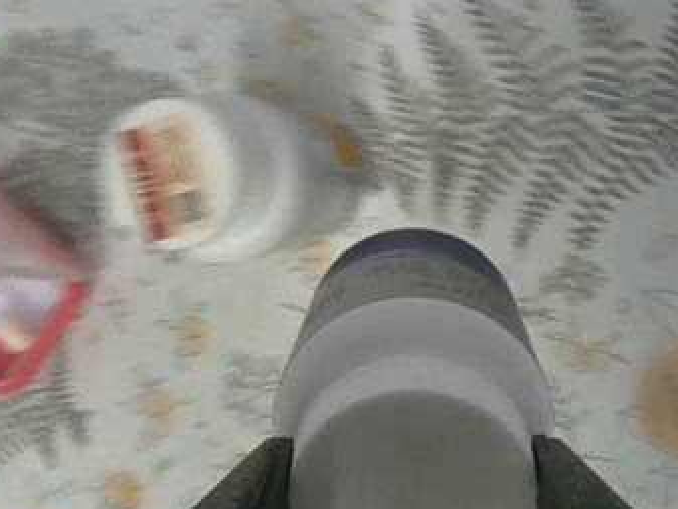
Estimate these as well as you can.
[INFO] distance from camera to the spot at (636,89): 30.2 centimeters
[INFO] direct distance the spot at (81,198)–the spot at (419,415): 27.2 centimeters
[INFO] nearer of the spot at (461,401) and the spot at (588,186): The spot at (461,401)
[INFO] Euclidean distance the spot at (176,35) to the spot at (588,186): 16.7 centimeters
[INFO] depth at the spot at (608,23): 30.3 centimeters
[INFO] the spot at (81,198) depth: 36.7 centimeters
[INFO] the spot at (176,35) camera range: 35.0 centimeters
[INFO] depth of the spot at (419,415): 12.5 centimeters
